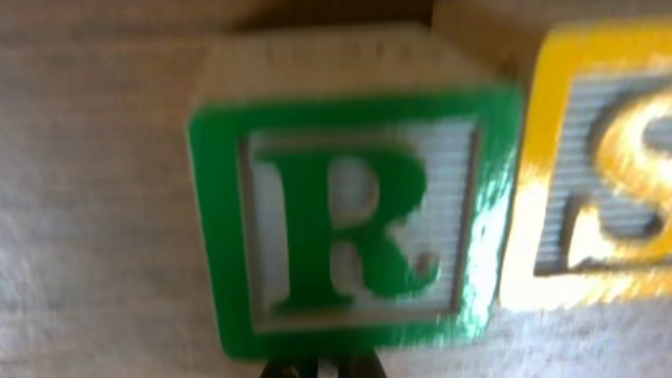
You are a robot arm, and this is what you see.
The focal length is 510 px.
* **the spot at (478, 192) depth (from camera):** 2.1 in
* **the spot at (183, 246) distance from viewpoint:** 3.4 in
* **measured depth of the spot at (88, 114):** 3.0 in
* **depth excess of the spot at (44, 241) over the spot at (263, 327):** 0.9 in
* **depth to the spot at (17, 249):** 3.3 in
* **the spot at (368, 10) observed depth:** 2.9 in
